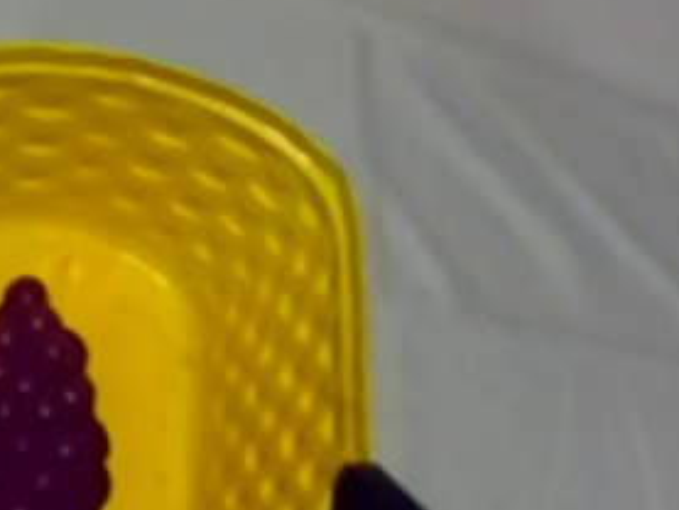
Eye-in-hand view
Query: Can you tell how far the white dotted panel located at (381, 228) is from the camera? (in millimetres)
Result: no white dotted panel in view
Query: Find the distance between the yellow basket located at (109, 64) and the camera. (in millimetres)
Result: 343
Query: Please tell me whether the spot at (231, 283) or the spot at (140, 23) is farther from the camera.
Result: spot at (140, 23)
Query: How far is the spot at (368, 77) to the spot at (216, 459)? (in millimetres)
Result: 264
